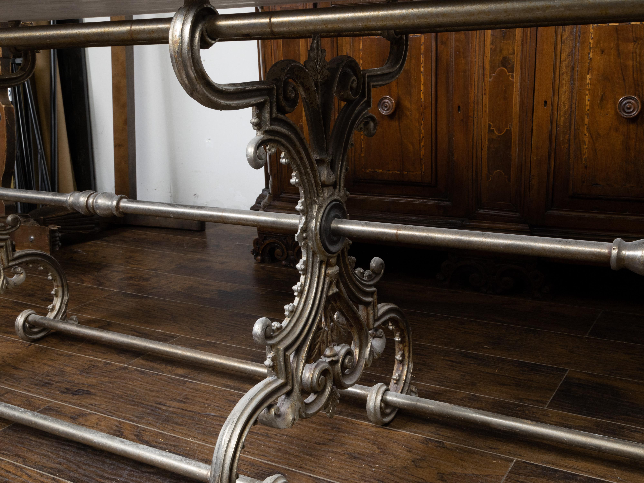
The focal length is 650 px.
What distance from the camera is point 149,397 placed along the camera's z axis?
1.43 m

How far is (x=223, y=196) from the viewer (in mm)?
3074

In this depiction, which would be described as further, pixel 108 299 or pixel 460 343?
pixel 108 299

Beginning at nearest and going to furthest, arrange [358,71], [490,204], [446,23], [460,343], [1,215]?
[446,23]
[358,71]
[460,343]
[490,204]
[1,215]

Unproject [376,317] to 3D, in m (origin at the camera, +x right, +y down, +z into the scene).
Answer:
(0.10, 0.14, 1.21)

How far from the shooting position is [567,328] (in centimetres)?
176

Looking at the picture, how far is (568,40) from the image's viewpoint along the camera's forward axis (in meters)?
1.82

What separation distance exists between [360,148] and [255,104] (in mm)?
1295

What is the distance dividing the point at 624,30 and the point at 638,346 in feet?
2.76

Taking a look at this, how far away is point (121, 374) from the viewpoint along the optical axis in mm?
1548

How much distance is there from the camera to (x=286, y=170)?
2.30 m

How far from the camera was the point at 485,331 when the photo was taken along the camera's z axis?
1.75 metres

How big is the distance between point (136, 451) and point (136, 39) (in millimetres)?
684

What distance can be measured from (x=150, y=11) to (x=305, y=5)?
2.93ft

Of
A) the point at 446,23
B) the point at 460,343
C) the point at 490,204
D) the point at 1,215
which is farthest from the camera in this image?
the point at 1,215

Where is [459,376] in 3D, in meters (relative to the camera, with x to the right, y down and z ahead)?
(0.31, 0.31, 1.49)

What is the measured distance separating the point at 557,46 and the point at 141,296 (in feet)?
4.81

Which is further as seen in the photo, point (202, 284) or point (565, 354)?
point (202, 284)

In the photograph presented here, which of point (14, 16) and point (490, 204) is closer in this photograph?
point (14, 16)

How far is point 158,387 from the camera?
1.48 meters

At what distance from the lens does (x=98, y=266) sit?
2434 millimetres

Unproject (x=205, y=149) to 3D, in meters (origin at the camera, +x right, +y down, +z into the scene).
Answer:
(-0.55, -0.43, 3.07)

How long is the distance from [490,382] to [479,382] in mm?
24
